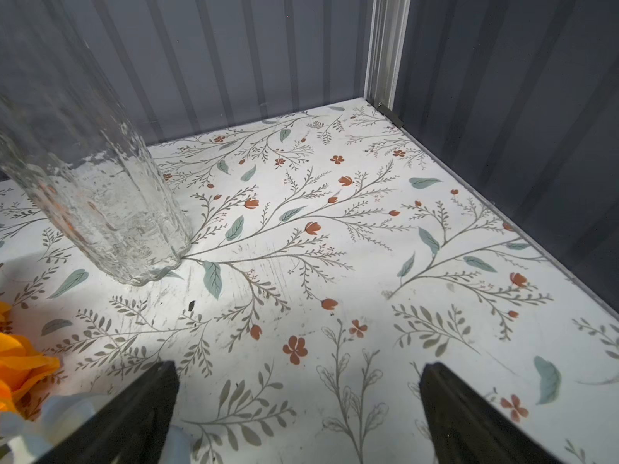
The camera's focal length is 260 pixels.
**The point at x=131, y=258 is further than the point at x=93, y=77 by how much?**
6.2 centimeters

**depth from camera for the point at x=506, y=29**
24.8 centimeters

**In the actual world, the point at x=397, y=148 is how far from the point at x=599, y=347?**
24.0 centimeters

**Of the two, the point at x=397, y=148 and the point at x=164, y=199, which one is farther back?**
The point at x=397, y=148

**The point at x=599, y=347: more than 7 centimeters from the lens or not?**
Yes

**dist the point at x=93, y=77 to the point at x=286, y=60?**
30.1 centimeters

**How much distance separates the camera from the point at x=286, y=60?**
37.5 centimeters

